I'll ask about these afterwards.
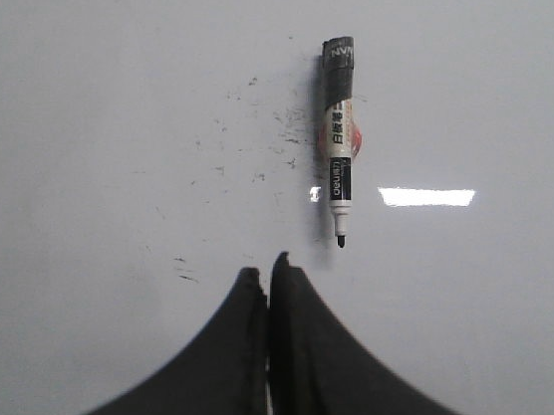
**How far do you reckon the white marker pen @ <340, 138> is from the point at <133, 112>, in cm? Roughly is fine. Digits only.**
15

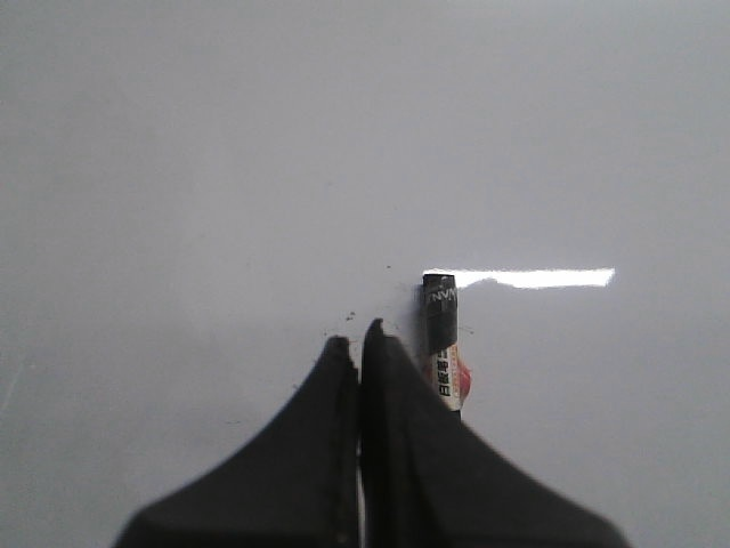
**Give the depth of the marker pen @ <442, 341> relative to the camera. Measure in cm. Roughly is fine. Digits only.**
35

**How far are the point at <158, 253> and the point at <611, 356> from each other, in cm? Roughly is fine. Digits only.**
31

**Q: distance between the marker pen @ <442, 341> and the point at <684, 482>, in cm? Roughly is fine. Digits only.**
18

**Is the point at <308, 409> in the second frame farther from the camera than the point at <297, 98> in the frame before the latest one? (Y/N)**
N

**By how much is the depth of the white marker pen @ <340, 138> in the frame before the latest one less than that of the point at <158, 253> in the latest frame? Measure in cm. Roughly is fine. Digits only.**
6

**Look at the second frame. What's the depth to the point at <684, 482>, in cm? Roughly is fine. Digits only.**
35

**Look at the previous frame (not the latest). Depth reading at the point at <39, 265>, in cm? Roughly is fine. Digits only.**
35

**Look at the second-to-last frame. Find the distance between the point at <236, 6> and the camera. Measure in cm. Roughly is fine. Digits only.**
35

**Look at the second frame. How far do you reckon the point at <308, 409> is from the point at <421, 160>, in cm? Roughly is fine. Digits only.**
31

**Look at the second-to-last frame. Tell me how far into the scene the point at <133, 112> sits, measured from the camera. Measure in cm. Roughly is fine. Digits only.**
35

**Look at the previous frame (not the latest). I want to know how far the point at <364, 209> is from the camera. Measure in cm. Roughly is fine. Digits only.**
34

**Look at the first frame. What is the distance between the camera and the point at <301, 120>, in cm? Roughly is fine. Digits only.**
35

